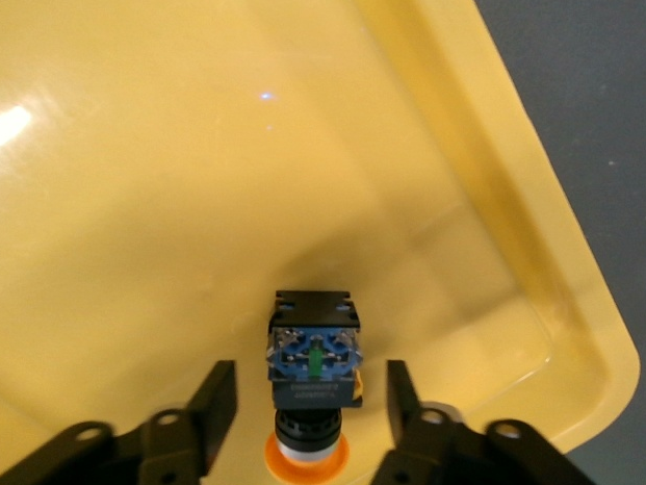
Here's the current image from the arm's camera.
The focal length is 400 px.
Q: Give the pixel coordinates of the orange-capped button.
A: 314,365
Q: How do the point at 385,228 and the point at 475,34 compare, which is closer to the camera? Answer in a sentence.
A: Between the point at 385,228 and the point at 475,34, the one more in the foreground is the point at 475,34.
